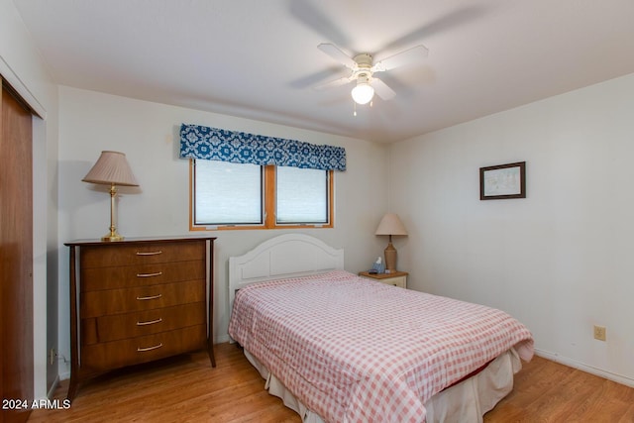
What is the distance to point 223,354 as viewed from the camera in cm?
290

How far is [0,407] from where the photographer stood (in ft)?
5.01

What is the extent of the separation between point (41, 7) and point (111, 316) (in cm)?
192

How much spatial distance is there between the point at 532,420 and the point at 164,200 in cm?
328

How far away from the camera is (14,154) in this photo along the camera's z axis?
5.93ft

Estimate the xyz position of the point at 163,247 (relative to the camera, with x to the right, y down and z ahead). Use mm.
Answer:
(-1205, 281, 2428)

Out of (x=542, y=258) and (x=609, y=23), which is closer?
(x=609, y=23)

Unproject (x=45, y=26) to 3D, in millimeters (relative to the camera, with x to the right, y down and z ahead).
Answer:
(-1534, -1045, 1739)

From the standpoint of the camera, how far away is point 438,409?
1690mm

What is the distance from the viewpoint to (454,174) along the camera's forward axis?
11.8 ft

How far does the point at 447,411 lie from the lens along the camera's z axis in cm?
174

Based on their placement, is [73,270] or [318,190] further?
[318,190]

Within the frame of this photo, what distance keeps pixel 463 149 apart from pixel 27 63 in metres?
3.75

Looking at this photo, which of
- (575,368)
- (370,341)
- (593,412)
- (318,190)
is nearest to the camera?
(370,341)

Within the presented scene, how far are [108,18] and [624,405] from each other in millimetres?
4005

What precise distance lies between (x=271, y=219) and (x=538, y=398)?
108 inches

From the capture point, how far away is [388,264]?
4102mm

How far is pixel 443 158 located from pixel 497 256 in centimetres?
127

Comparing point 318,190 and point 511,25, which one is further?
point 318,190

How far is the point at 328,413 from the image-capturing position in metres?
1.58

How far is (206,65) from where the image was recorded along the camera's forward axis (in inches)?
86.4

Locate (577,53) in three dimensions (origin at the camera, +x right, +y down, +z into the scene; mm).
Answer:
(1720, -1042, 2039)

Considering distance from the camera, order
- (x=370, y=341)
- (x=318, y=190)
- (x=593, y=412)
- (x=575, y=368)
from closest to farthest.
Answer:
(x=370, y=341), (x=593, y=412), (x=575, y=368), (x=318, y=190)
